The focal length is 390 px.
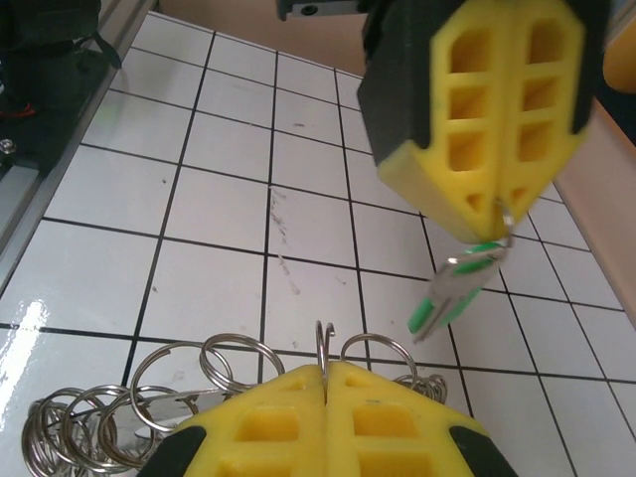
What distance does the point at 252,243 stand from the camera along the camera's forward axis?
39.4 centimetres

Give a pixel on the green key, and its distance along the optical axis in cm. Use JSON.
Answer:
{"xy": [449, 295], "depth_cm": 12.3}

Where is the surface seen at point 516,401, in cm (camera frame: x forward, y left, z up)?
(38.6, -19.7, -15.8)

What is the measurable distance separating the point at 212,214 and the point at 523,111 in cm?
33.4

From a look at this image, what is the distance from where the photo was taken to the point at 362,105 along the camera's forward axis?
134 mm

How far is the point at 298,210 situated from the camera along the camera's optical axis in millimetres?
443

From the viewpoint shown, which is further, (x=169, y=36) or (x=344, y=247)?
(x=169, y=36)

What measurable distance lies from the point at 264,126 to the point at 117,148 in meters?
0.182

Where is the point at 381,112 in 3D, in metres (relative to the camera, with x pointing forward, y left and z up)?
(0.116, -0.019, 0.038)

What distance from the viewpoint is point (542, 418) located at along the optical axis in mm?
384

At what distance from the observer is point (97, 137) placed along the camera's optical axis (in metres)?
0.409

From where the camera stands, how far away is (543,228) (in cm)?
58.6

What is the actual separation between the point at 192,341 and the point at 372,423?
0.273 meters

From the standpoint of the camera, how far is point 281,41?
0.661 metres

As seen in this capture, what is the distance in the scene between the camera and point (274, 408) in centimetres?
7.1

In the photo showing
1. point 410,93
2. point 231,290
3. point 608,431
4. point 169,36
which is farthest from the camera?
point 169,36

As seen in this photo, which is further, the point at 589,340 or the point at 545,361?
the point at 589,340
